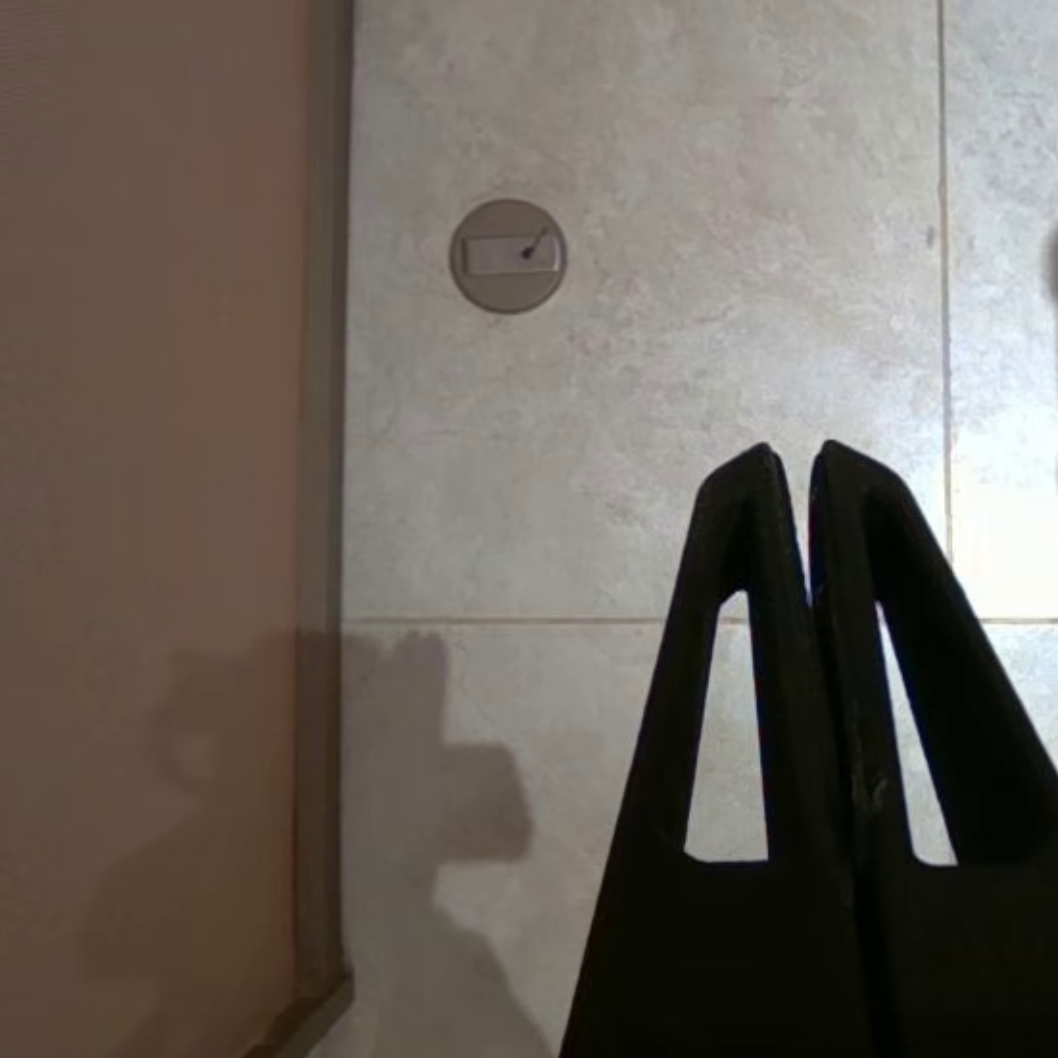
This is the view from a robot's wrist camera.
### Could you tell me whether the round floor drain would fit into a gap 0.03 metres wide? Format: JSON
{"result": false}

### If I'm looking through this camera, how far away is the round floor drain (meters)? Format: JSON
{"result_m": 0.630}

